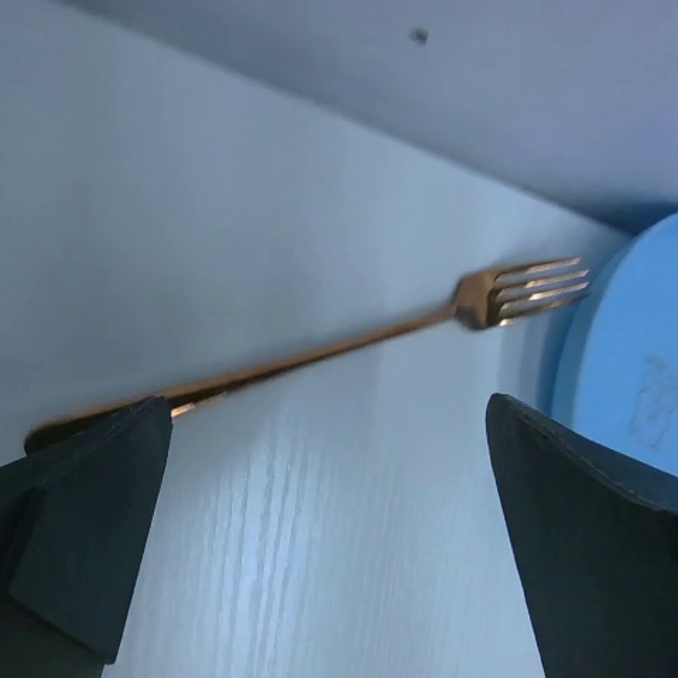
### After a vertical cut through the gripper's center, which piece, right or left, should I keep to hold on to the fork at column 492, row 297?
Right

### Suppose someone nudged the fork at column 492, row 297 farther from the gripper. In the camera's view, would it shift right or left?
Right

